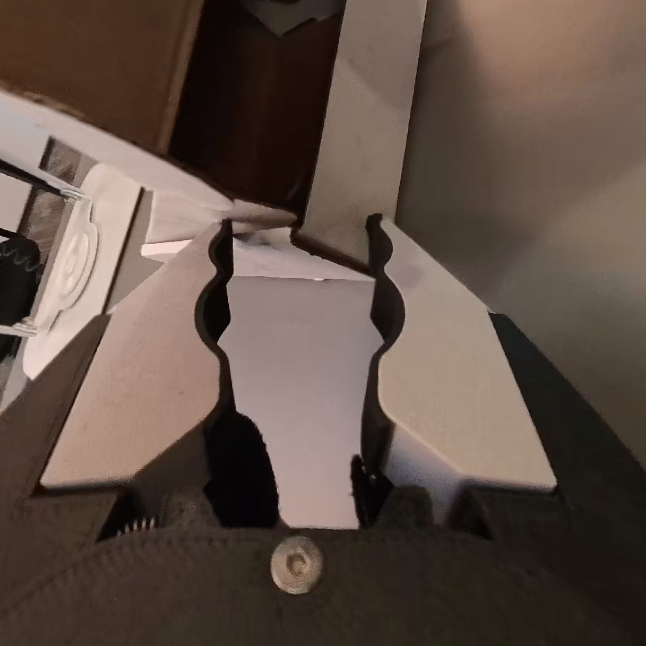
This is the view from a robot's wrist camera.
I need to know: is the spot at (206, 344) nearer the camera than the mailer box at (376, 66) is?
Yes

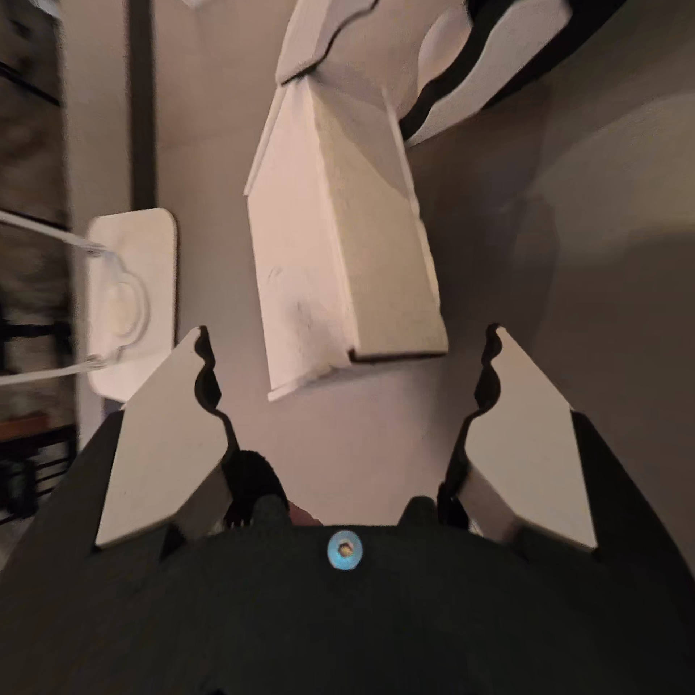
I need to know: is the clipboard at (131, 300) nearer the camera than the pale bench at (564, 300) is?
No

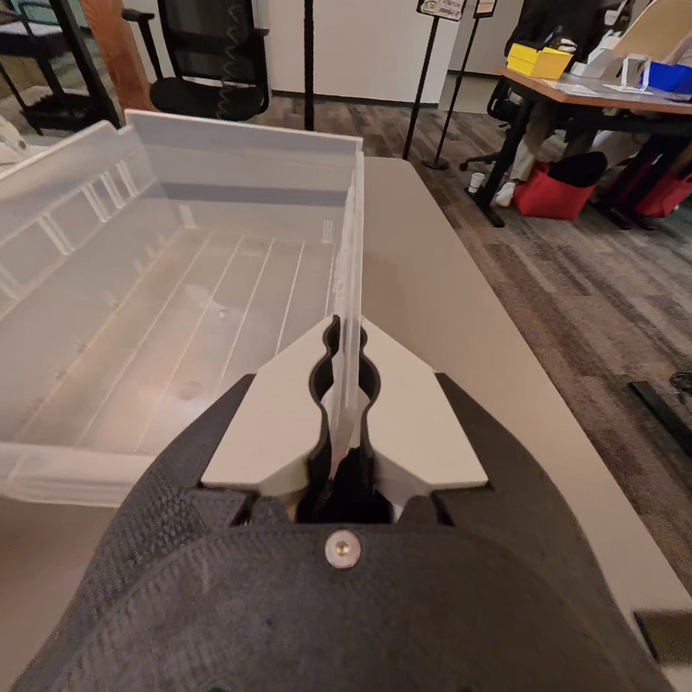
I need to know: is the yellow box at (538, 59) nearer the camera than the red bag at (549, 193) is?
Yes

